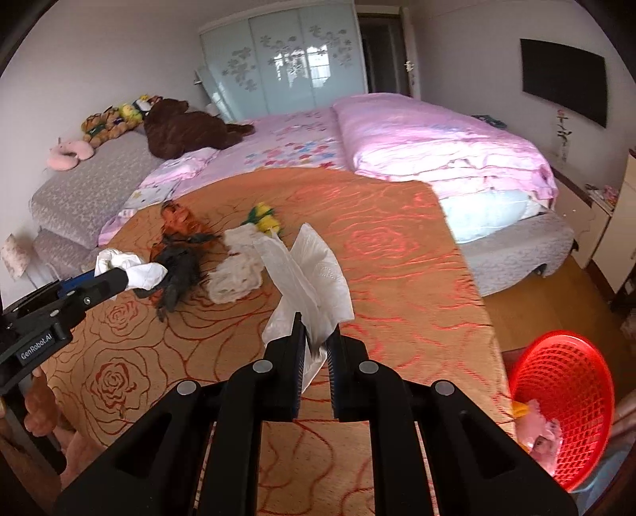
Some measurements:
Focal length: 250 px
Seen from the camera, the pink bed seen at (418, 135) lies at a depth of 0.638m.
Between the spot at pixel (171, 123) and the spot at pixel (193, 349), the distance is 1.603m.
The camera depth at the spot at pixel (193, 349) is 0.194m.
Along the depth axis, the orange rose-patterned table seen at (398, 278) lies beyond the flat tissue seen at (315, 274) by 0.101m.
